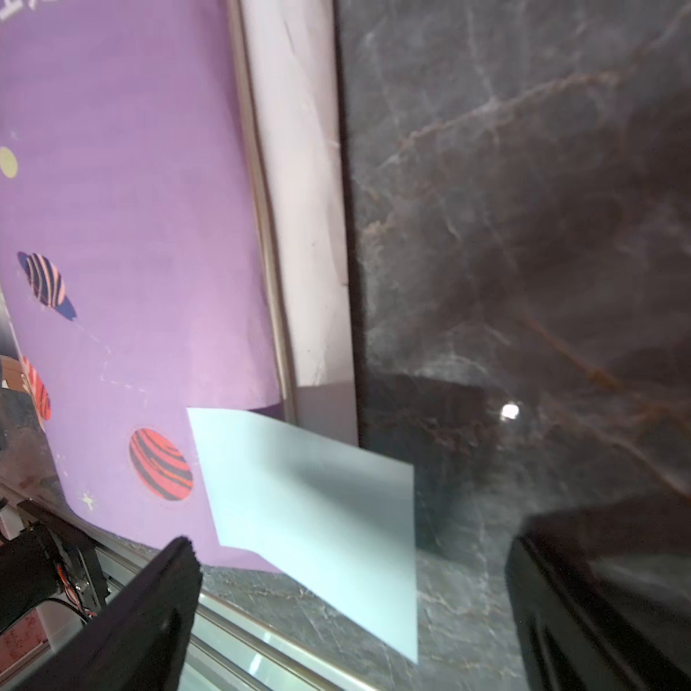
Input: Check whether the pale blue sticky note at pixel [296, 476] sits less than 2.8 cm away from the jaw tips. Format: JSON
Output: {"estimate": false}
